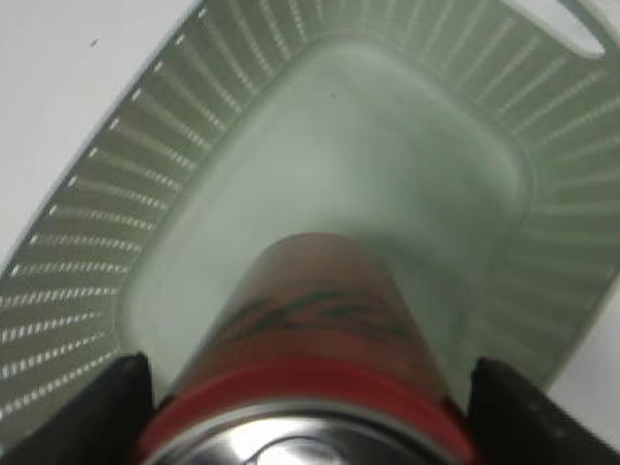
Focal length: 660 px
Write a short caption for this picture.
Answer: Red can held over a green basket
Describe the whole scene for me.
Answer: A red can with a shiny metal end is held close to the camera, between dark gripper fingers. Behind it is an empty pale green plastic basket with slotted sides, sitting on a whitish surface.
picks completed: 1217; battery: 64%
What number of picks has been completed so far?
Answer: 1217 picks have been completed.
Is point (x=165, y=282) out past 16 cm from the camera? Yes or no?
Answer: Yes
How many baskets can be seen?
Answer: Just one.
